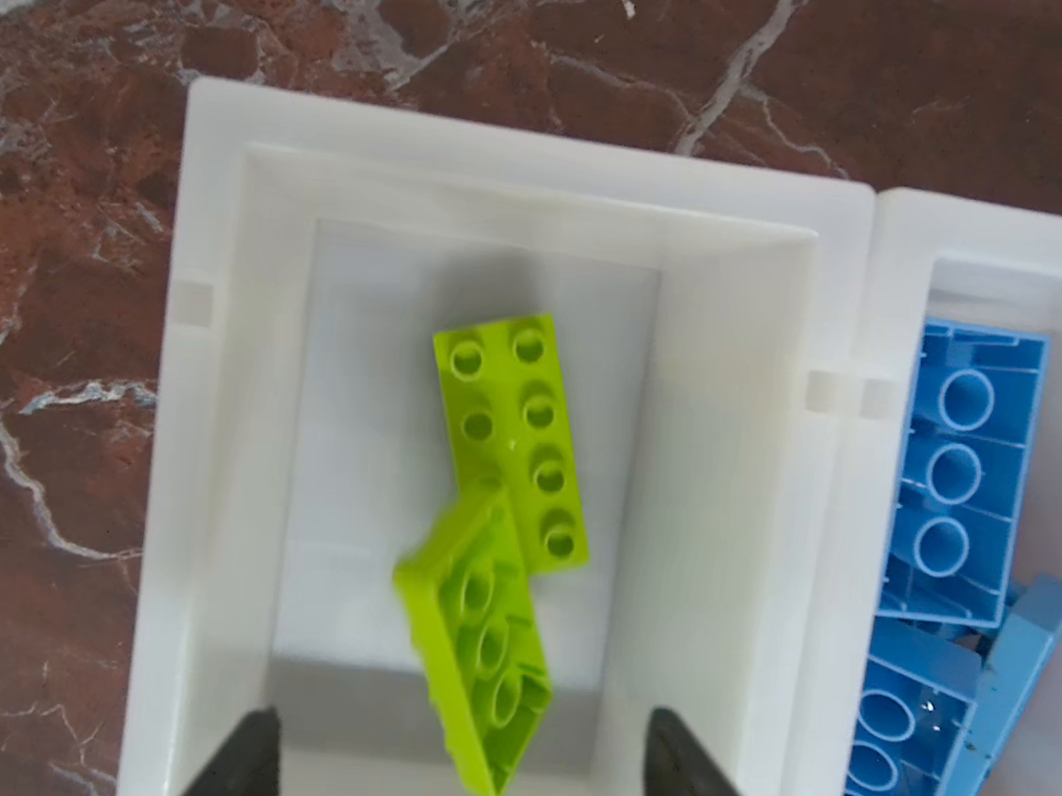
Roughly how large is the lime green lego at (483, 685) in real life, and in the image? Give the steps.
Actual size ≈ 6.6 cm
Endpoints: (445, 513), (506, 784)
Apparent size = √((506 − 445)² + (784 − 513)²) = 278 px
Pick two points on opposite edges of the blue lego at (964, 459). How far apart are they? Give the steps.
Actual size ≈ 6.4 cm
Endpoints: (937, 621), (987, 328)
Apparent size = √((987 − 937)² + (621 − 328)²) = 297 px
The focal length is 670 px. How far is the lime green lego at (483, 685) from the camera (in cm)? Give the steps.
Distance = focal length × actual size / apparent size = 670 × 6.6 / 278 = 15.9 cm
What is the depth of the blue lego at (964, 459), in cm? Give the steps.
Distance = focal length × actual size / apparent size = 670 × 6.4 / 297 = 14.4 cm
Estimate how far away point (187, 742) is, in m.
0.123
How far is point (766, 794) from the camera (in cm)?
12.5
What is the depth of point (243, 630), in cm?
16.0
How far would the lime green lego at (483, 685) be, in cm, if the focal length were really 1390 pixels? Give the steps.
Distance = focal length × actual size / apparent size = 1390 × 6.6 / 278 = 33.0 cm
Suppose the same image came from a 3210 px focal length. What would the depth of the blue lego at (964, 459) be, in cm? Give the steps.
Distance = focal length × actual size / apparent size = 3210 × 6.4 / 297 = 69.2 cm
